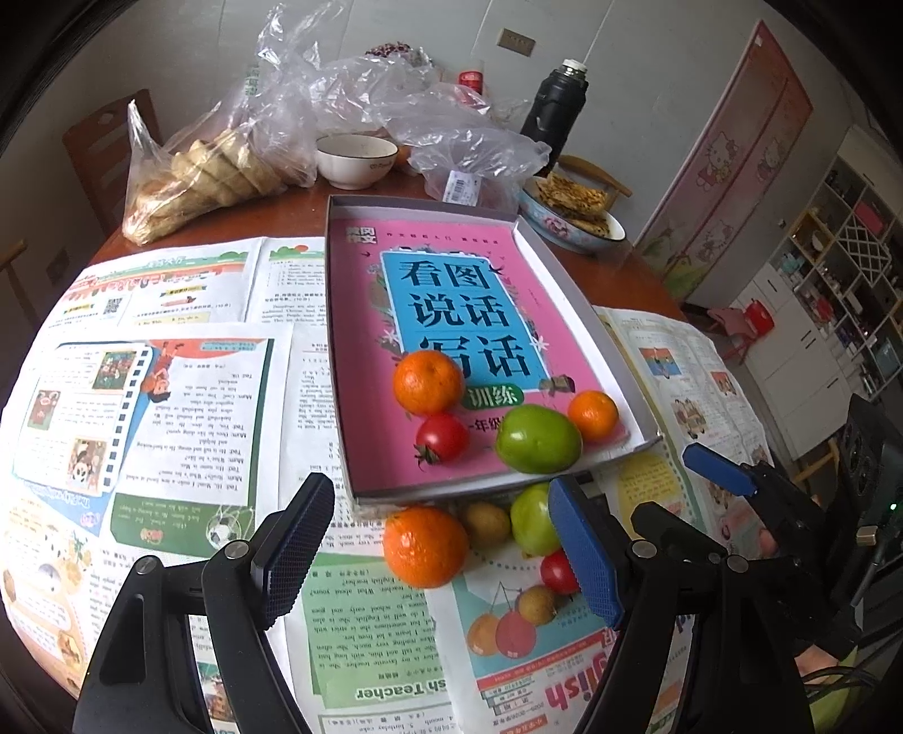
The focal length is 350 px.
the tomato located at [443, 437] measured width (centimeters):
3.0
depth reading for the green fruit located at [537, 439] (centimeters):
18.5
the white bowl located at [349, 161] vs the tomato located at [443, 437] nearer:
tomato
